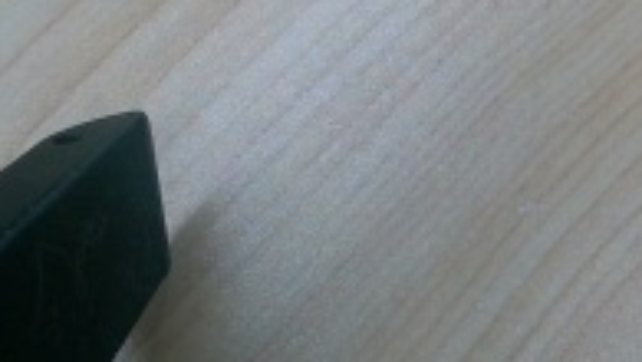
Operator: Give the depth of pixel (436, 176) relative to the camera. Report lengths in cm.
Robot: Roughly 10.2 cm
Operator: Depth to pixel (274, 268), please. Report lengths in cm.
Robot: Roughly 10.0 cm
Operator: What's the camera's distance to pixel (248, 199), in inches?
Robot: Roughly 4.1 in
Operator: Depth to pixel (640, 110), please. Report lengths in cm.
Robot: Roughly 10.2 cm
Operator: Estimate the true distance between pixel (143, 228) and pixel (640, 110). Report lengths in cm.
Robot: Roughly 7.2 cm
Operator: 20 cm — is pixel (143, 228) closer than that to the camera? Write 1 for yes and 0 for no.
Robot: 1
